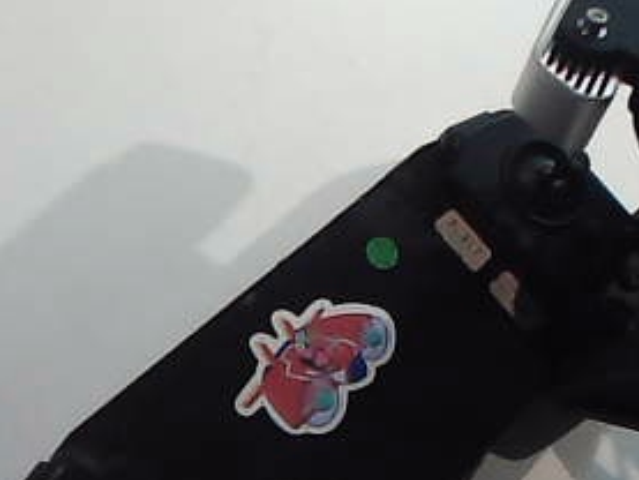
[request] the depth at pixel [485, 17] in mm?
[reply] 389
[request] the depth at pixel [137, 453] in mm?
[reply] 275
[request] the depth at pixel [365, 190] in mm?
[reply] 351
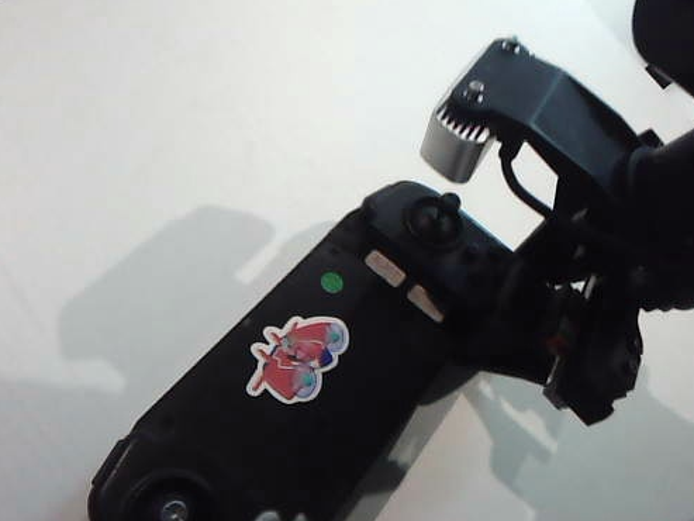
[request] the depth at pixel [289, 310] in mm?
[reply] 273
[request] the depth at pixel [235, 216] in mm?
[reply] 311
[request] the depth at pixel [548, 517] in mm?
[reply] 309
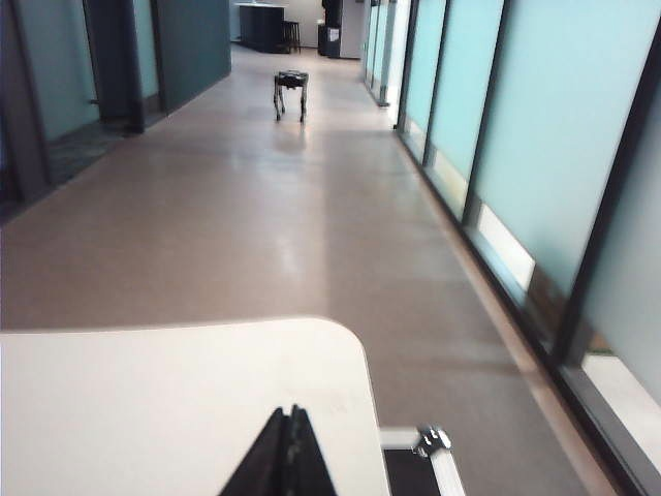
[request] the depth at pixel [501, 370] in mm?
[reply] 1597
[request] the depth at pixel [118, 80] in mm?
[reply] 3853
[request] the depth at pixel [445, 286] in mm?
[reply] 2099
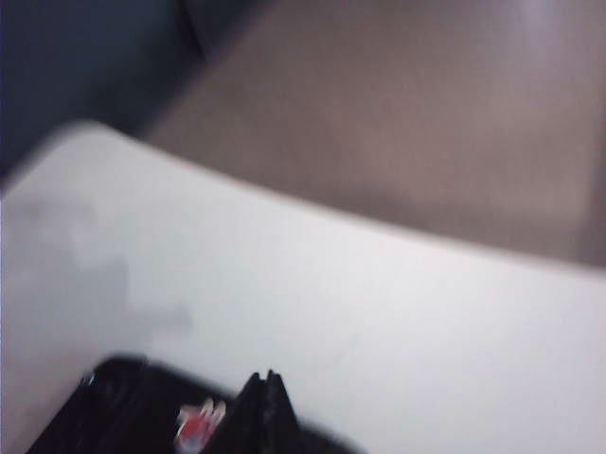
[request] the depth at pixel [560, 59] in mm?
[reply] 1715
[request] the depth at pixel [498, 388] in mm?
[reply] 304
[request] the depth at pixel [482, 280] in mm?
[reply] 355
